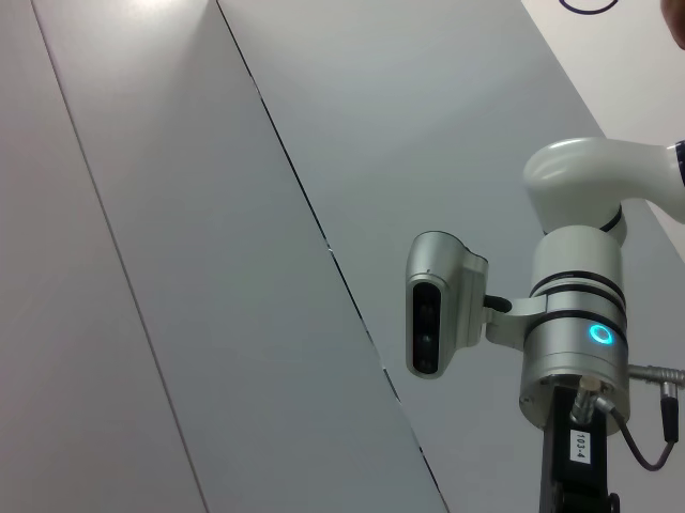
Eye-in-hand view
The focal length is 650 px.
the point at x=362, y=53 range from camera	1055mm.
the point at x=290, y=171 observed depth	1084mm.
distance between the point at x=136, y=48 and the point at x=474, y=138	494mm.
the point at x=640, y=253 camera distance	857mm.
